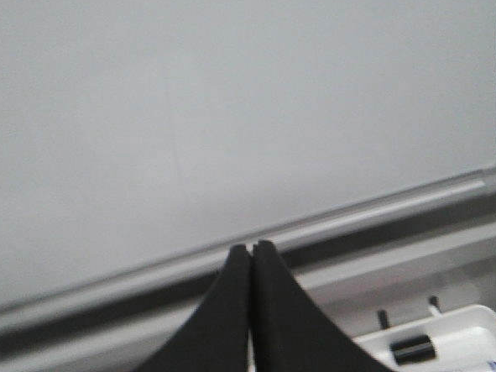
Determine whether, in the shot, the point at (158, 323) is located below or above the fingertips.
below
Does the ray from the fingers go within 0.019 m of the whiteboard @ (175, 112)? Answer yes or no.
no
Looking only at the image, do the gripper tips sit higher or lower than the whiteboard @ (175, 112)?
lower
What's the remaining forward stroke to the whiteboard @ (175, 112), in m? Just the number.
0.130
